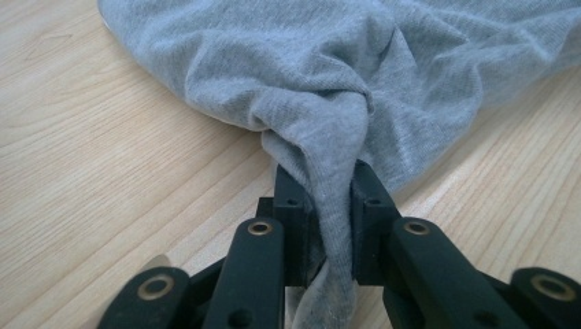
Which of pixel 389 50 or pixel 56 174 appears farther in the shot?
pixel 56 174

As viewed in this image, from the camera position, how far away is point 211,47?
10.4cm

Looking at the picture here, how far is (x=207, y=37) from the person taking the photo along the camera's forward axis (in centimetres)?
10.9

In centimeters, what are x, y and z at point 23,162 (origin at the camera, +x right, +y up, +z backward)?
(-13.6, 0.1, -15.0)

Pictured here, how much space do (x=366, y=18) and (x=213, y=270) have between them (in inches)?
3.64

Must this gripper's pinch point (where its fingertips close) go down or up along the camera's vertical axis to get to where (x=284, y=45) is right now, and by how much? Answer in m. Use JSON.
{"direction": "up", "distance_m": 0.048}

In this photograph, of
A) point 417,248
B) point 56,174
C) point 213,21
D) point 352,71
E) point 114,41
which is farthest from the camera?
point 114,41

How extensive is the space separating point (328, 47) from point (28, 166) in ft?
0.520

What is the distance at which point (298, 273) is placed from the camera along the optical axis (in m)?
0.079

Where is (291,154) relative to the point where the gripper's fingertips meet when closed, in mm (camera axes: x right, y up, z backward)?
(-10, 11, 21)

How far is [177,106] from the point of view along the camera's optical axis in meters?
0.156

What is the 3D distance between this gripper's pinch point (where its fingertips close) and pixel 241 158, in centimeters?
4.1

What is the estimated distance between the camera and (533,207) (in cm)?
11.2

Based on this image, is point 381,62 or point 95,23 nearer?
point 381,62

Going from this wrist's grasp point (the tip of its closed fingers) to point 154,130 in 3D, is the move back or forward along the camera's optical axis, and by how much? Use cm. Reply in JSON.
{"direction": "forward", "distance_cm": 3.7}

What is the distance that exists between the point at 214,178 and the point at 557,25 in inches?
5.53

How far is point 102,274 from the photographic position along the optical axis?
11.8 cm

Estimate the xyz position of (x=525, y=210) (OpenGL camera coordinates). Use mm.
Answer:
(88, -17, -111)

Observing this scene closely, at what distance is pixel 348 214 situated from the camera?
85 millimetres

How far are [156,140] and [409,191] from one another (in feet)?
0.388

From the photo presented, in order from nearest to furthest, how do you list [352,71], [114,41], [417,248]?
[417,248] → [352,71] → [114,41]

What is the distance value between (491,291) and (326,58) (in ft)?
0.239

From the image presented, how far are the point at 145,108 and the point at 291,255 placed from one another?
124 mm

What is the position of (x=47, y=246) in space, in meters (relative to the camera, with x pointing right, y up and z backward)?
(-0.105, -0.035, -0.127)

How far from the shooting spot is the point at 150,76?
0.557 feet

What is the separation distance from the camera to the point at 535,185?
11.5cm

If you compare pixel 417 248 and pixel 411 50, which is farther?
pixel 411 50
